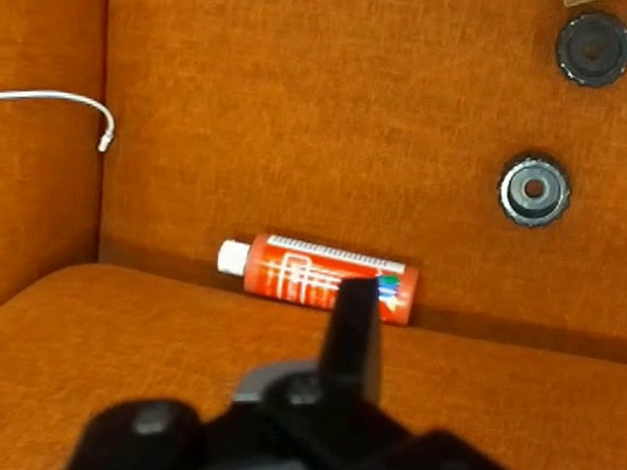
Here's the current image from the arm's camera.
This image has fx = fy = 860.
What is the true 3D distance from point (x=211, y=225) to point (x=193, y=298)?
Options: 48 millimetres | 73 millimetres | 109 millimetres | 164 millimetres
73 millimetres

Guess how far point (x=193, y=298) is from the lens.
Options: 1561 millimetres | 6903 millimetres | 3282 millimetres | 742 millimetres
742 millimetres

depth from camera for point (x=208, y=79)
Options: 760 millimetres | 1597 millimetres | 3355 millimetres | 7049 millimetres
760 millimetres

Are the camera and point (x=58, y=108) separated by more than 1000 millimetres?
Options: No | Yes
No

I need to know: is point (x=188, y=111) nearer the camera than point (x=482, y=396) is?
Options: Yes | No
No

Along the viewing direction, how far away is point (x=211, y=225)?
Options: 781 millimetres | 1533 millimetres
781 millimetres

